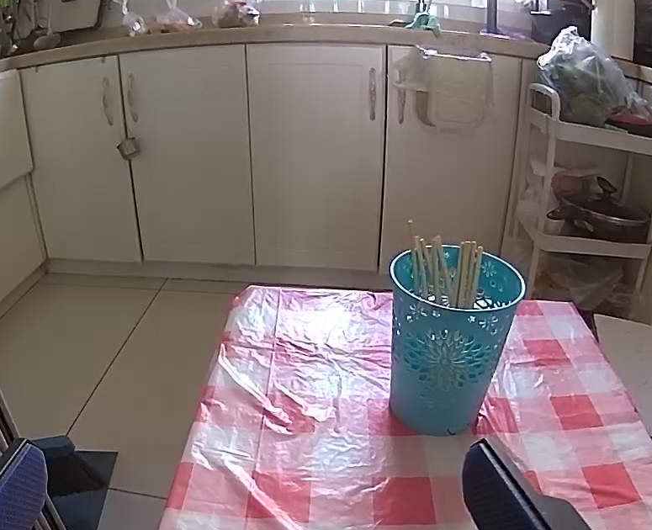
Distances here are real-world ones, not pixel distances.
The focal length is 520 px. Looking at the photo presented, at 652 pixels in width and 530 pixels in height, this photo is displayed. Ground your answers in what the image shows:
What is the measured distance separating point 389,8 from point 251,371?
1595 mm

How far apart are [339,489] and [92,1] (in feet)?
6.063

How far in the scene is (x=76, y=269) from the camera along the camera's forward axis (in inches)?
63.81

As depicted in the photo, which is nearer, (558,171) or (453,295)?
(453,295)

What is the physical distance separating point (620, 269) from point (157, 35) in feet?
4.712

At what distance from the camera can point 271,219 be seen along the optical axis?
1510mm

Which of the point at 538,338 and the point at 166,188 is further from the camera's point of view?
the point at 166,188

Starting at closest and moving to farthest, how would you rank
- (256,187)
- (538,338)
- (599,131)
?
(538,338), (599,131), (256,187)

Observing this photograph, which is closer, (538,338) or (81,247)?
(538,338)

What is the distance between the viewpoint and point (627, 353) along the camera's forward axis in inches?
35.59

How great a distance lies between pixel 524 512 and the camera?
0.084m

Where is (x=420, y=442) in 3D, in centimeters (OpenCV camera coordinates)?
(9.8, 17.6, 49.5)

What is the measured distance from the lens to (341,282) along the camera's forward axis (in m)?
1.592

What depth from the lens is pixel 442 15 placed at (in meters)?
1.717

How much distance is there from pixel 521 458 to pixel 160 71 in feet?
4.234

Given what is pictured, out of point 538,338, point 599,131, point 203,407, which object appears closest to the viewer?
point 203,407

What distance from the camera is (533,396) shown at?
1.826 ft

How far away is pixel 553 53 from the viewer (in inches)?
43.30

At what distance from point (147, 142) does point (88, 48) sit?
0.338m

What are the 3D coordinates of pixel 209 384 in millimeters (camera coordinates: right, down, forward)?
(-128, 133, 552)

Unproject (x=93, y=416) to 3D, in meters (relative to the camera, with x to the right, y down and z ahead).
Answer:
(-0.530, 0.350, 1.073)

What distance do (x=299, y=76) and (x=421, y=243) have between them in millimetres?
943

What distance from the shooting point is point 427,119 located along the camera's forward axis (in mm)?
1296
